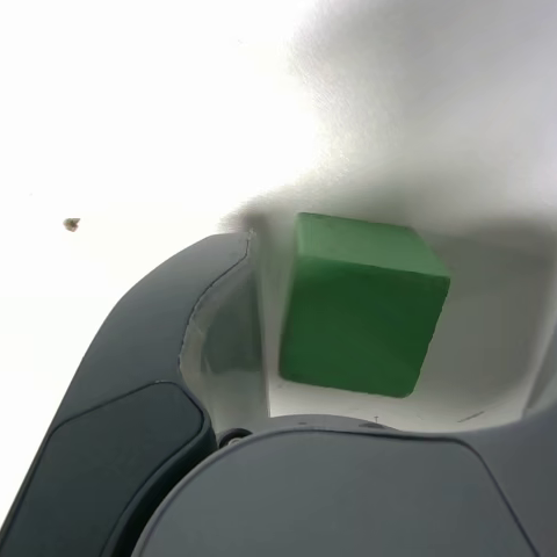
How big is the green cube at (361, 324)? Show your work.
Physical size ≈ 5.5 cm
Opposite edges: (352, 390), (377, 222)
Size in pixels = √((377 - 352)² + (390 - 222)²) = 170 px
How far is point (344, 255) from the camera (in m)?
0.123
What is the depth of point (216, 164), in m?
0.150
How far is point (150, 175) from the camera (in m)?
0.153
